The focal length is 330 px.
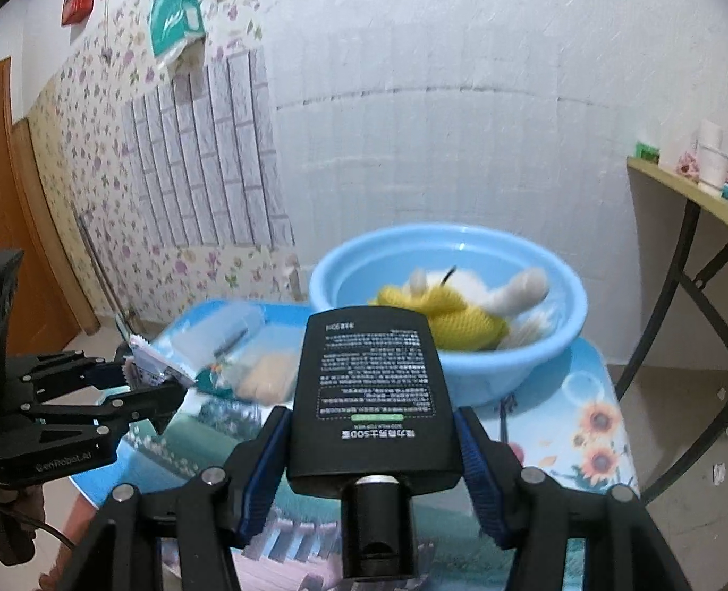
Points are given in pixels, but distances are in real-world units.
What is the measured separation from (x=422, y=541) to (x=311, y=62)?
2.880 ft

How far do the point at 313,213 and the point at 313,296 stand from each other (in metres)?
0.642

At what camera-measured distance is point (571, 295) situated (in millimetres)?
247

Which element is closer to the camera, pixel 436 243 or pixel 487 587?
pixel 487 587

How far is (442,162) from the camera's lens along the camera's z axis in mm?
700

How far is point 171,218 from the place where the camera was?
0.995 metres

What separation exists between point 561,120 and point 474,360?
0.688 m

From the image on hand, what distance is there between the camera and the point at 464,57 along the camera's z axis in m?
0.550

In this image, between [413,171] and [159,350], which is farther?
[413,171]

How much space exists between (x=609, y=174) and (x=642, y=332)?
51.9 cm

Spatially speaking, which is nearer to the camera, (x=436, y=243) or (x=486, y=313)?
(x=486, y=313)

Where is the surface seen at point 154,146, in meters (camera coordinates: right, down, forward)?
(-0.698, -0.516, 0.849)

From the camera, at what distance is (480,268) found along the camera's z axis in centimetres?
37.4

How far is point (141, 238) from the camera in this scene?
1.086 metres

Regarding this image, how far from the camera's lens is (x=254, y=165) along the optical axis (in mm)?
823

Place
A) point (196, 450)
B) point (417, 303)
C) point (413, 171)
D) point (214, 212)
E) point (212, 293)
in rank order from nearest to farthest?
point (417, 303) < point (196, 450) < point (413, 171) < point (214, 212) < point (212, 293)

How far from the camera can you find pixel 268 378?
0.985 ft

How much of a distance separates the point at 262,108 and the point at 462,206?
0.572 metres

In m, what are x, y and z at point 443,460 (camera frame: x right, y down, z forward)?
(0.026, 0.053, 0.094)

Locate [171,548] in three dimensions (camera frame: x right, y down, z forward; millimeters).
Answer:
(-149, 185, 158)

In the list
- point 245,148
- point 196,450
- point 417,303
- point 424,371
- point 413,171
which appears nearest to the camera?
point 424,371

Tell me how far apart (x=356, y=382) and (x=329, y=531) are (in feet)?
0.482

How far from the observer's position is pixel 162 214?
0.998 m
